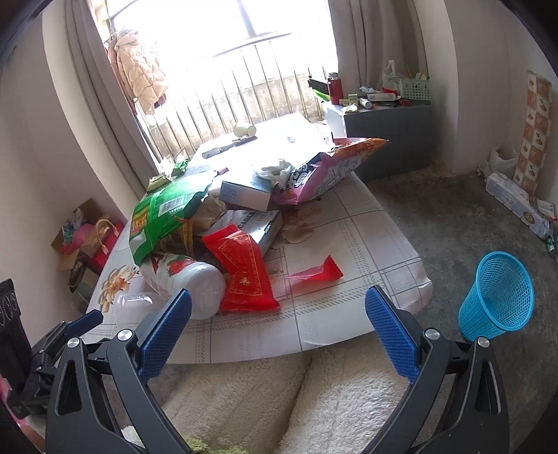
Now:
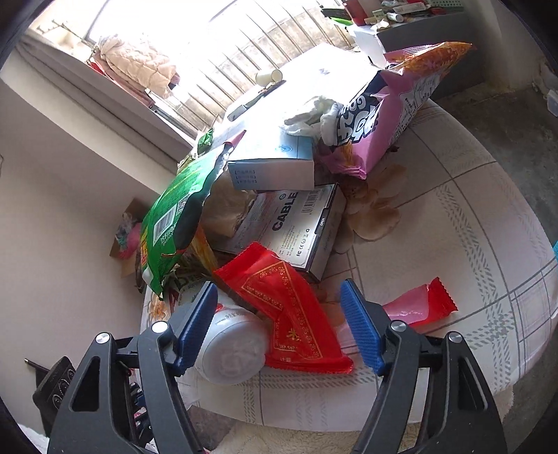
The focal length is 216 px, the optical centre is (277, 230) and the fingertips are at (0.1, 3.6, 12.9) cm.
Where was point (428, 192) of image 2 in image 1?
[333, 222]
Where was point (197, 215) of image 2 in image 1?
[197, 206]
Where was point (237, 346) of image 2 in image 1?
[204, 288]
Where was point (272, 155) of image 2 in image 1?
[248, 185]
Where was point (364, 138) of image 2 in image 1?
[301, 185]
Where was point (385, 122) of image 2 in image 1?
[314, 180]
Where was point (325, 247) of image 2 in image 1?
[266, 242]
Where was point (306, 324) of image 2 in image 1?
[256, 273]
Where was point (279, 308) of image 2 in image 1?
[238, 264]
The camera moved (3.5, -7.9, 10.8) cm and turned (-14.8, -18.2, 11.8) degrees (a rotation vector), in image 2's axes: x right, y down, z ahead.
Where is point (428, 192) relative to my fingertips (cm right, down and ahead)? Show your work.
Same point in image 1: (333, 222)
Lens distortion: too large to triangulate
Depth ≈ 14.0 cm
Right of the camera ≈ 12.1 cm
Down from the camera ≈ -3.1 cm
From the fingertips = (right, down, depth) − fingertips = (12.1, -3.1, 14.0) − (0.1, 3.6, 12.9) = (12.0, -6.7, 1.1) cm
Would the fingertips close on that exact spot? no
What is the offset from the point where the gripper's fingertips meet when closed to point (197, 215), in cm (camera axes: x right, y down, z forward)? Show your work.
Same point in image 1: (197, 206)
Lens distortion: small
With the camera's turn undone = (197, 206) rotated by (14.8, 18.2, -11.8) degrees = (258, 160)
Shift in x = 258 − 197 = 61 px
Pixels from centre = 258 − 277 = -19 px
Depth = (focal length × move right − pixels from centre × move ahead) ÷ shift = (216 × 3.5 − (-19) × 10.8) ÷ 61 = (756 − (-205.2)) ÷ 61 = 961.2 ÷ 61 = 15.8 cm
Right of the camera ≈ -6.2 cm
Down from the camera ≈ -1.2 cm
From the fingertips = (right, down, depth) − fingertips = (-6.2, -1.2, 15.8) − (0.1, 3.6, 12.9) = (-6.3, -4.8, 2.9) cm
Would the fingertips close on that exact spot? no
